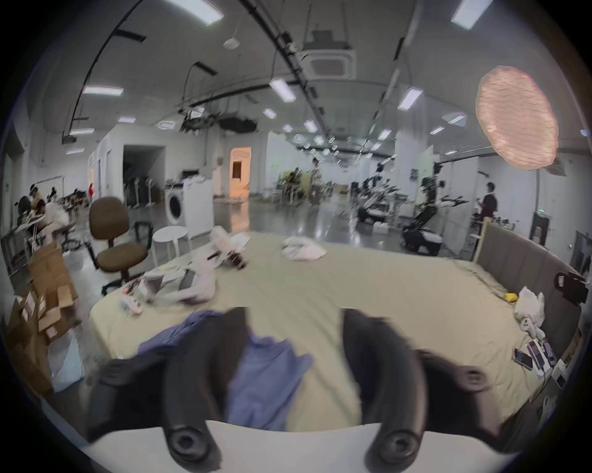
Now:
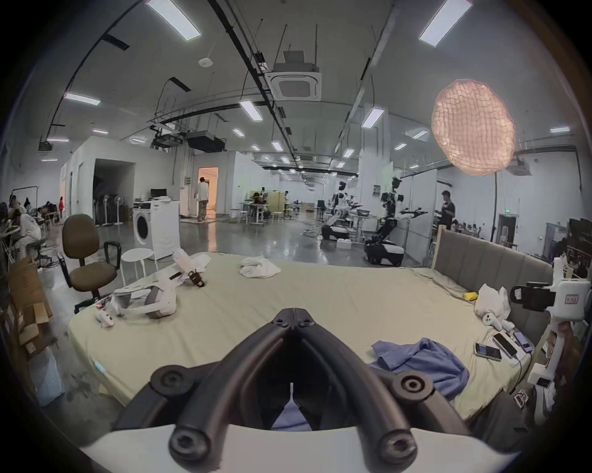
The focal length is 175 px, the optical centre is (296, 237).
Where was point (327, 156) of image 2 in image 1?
[362, 137]
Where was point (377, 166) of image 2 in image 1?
[414, 150]
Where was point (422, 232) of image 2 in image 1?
[461, 222]
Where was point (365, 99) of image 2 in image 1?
[401, 80]
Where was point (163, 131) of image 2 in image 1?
[192, 115]
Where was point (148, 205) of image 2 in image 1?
[181, 185]
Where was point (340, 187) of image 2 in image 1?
[378, 170]
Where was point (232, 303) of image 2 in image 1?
[277, 288]
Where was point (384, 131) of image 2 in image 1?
[421, 114]
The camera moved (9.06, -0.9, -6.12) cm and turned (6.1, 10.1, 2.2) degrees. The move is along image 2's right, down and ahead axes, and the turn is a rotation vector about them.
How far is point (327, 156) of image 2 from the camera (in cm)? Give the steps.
Same point in image 1: (362, 137)
Lens distortion: too large to triangulate
Estimated depth ≈ 785.3 cm
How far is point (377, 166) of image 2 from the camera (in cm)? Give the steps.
Same point in image 1: (414, 150)
Lens distortion: too large to triangulate
Estimated depth ≈ 565.8 cm
